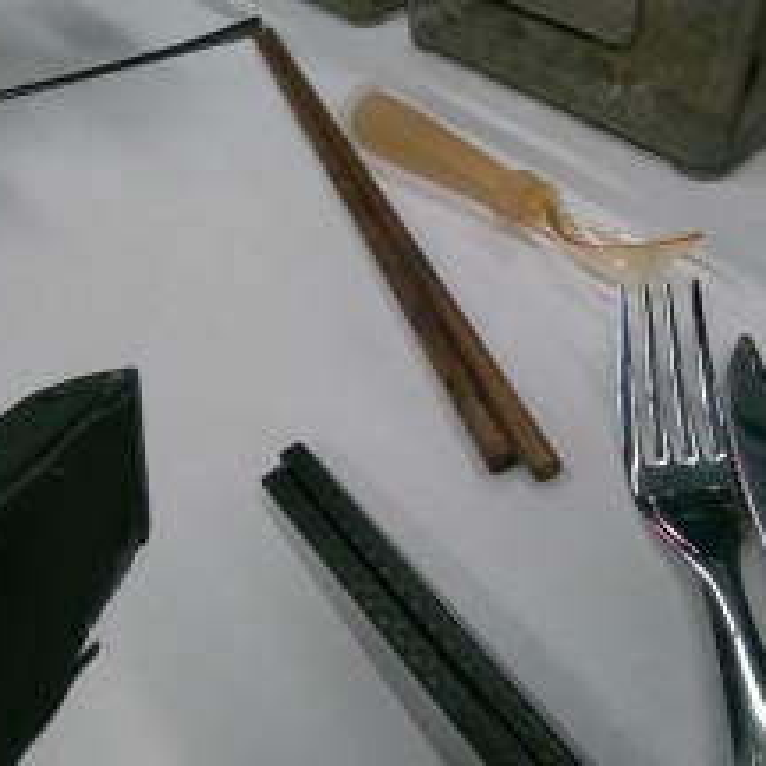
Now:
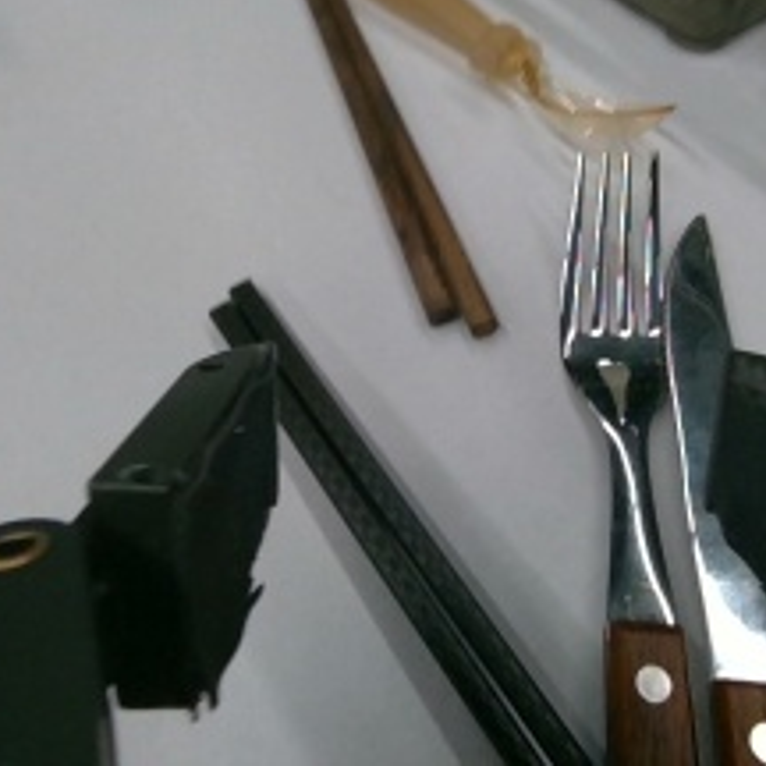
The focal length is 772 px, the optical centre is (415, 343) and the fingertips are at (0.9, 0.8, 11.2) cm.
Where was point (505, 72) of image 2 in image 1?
[527, 216]
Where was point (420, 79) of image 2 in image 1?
[444, 229]
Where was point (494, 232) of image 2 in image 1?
[542, 372]
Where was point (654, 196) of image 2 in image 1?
[699, 321]
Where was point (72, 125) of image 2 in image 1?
[108, 302]
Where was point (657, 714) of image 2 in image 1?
out of view
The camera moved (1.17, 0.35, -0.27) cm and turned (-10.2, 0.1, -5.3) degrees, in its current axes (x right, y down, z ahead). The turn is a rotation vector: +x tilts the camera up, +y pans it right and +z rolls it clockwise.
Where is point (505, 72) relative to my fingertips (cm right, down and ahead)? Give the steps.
In image 1: (527, 216)
Lens distortion: small
With the camera's turn undone = (527, 216) rotated by (10.2, -0.1, 5.3) degrees = (549, 81)
Shift in x = 549 - 505 = 44 px
Pixels from centre = 549 - 415 = 134 px
Depth = (focal length * move right - pixels from centre * move ahead) / shift = (772 * 1.17 - 134 * (-0.27)) / 44 = (903.24 - (-36.18)) / 44 = 939.42 / 44 = 21.4 cm
Right of the camera = (x - centre x) * depth / focal length = (505 - 415) * 21.4 / 772 = 2.5 cm
Down from the camera = (y - centre y) * depth / focal length = (72 - 343) * 21.4 / 772 = -7.5 cm
From the fingertips = (right, down, depth) - fingertips = (2.5, -7.5, 21.4) - (0.9, 0.8, 11.2) = (1.6, -8.3, 10.2) cm
Between the fingers? no
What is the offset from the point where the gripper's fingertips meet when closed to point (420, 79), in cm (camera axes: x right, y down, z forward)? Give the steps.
In image 1: (444, 229)
Lens distortion: small
With the camera's turn undone = (444, 229) rotated by (10.2, -0.1, 5.3) degrees = (461, 87)
Shift in x = 461 - 420 = 41 px
Pixels from centre = 461 - 415 = 46 px
Depth = (focal length * move right - pixels from centre * move ahead) / shift = (772 * 1.17 - 46 * (-0.27)) / 41 = (903.24 - (-12.42)) / 41 = 915.66 / 41 = 22.3 cm
Right of the camera = (x - centre x) * depth / focal length = (420 - 415) * 22.3 / 772 = 0.1 cm
Down from the camera = (y - centre y) * depth / focal length = (79 - 343) * 22.3 / 772 = -7.6 cm
From the fingertips = (right, down, depth) - fingertips = (0.1, -7.6, 22.3) - (0.9, 0.8, 11.2) = (-0.8, -8.4, 11.1) cm
Between the fingers? no
